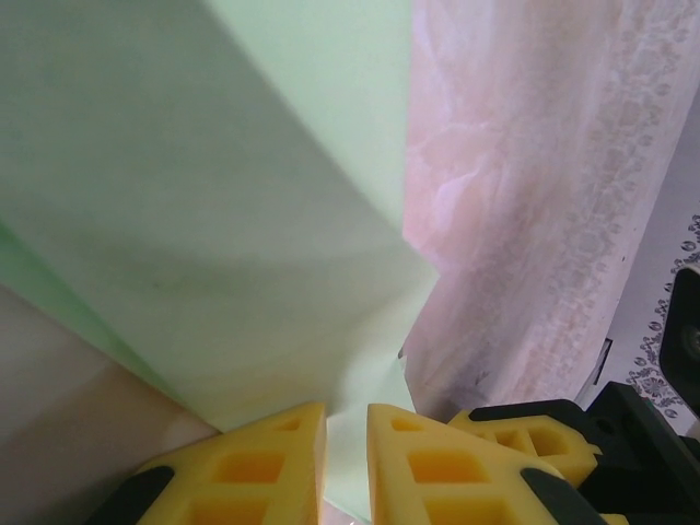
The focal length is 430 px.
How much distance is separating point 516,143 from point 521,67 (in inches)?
0.90

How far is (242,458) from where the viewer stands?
0.07 m

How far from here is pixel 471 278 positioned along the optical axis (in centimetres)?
14.1

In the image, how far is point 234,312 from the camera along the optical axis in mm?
68

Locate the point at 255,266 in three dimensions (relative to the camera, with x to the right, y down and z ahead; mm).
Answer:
(-14, 0, 69)

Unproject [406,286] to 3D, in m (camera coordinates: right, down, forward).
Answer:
(0.015, 0.005, 0.101)

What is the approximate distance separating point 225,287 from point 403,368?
0.07 meters

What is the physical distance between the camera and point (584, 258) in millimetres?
273

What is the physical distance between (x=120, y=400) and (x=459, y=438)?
5.4 centimetres

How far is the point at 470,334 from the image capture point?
0.16 meters

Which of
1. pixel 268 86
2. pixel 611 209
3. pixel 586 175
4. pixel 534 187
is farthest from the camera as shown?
pixel 611 209

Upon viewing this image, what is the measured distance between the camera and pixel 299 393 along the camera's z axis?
0.09m

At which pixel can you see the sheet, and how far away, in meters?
(219, 220), 0.061 meters

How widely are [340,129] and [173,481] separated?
0.06 metres

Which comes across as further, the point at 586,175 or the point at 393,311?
the point at 586,175

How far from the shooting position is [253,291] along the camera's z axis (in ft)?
0.23

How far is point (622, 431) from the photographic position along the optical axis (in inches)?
5.16

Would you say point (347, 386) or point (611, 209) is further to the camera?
point (611, 209)
